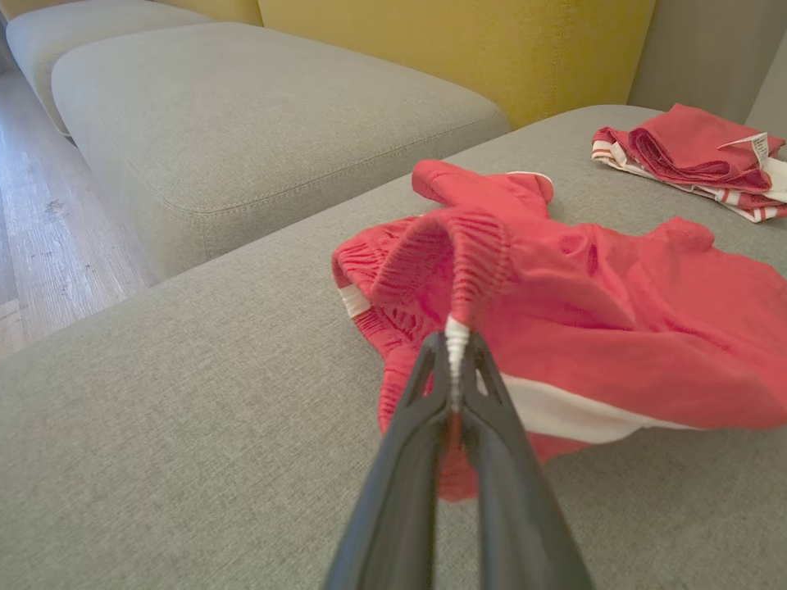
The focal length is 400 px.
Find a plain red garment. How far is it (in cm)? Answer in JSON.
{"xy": [672, 144], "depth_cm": 36.3}
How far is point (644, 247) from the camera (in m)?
0.265
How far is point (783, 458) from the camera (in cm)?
19.2
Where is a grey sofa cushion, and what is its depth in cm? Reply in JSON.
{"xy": [152, 453], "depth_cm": 18.3}
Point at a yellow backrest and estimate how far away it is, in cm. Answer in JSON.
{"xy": [541, 54], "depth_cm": 65.0}
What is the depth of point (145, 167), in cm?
49.4
